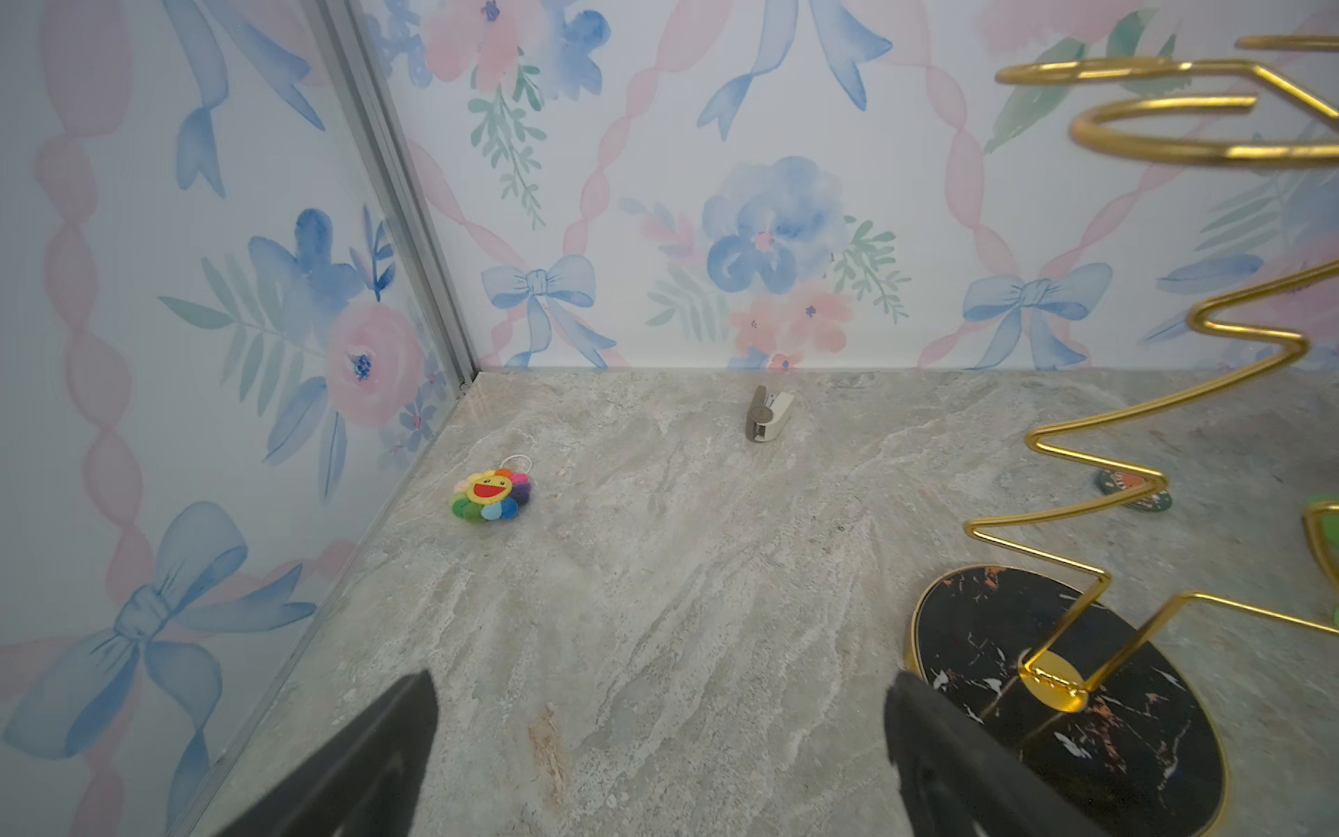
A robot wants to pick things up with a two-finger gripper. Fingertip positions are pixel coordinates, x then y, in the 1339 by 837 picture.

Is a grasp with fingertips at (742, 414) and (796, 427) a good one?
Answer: Yes

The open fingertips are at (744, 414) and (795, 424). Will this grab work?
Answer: Yes

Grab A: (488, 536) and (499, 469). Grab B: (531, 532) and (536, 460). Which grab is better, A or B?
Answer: A

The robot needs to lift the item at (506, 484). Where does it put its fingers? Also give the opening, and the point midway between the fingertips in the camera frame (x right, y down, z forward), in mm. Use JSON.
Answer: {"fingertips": [[458, 535], [525, 467]], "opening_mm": 88, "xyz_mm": [-154, 60, 440]}

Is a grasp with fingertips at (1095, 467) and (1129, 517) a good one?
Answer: Yes

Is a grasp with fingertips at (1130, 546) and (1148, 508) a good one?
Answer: No

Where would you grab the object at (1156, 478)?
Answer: [[1099, 474], [1111, 515]]

